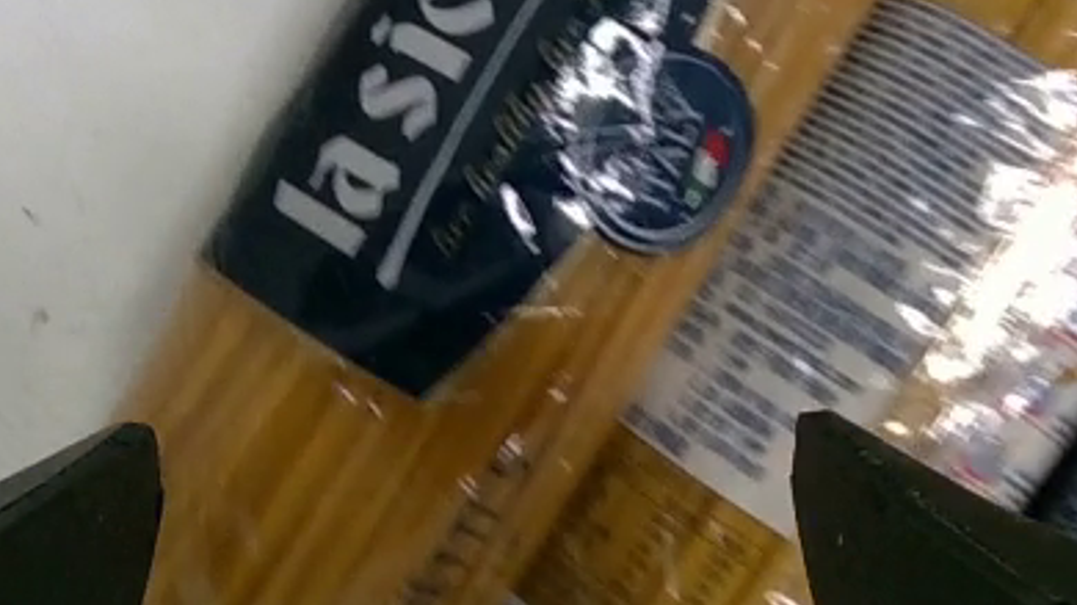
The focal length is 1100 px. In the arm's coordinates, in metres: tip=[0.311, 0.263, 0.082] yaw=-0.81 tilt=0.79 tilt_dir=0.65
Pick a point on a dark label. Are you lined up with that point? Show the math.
Dark label: pixel (517, 98)
Where the gripper would land if lowered vertically: (467, 415)
Gap right in the image ≈ 0.008 m
Gap up in the image ≈ 0.048 m
Image right, in the arm's axes = (cos(yaw), sin(yaw)) = (cos(-0.81), sin(-0.81)) = (0.689, -0.724)
Image up, in the arm's axes = (-sin(yaw), cos(yaw)) = (0.724, 0.689)
Move = gap right * image right + gap up * image up = 0.008 * (0.689, -0.724) + 0.048 * (0.724, 0.689) = (0.040, 0.027) m
Goal = tip + move = (0.311, 0.263) + (0.040, 0.027) = (0.351, 0.290) m
Distance to move = sqrt(0.040^2 + 0.027^2) = 0.048 m
Lined up (within 0.02 m)? 0.048 >= 0.02, so no
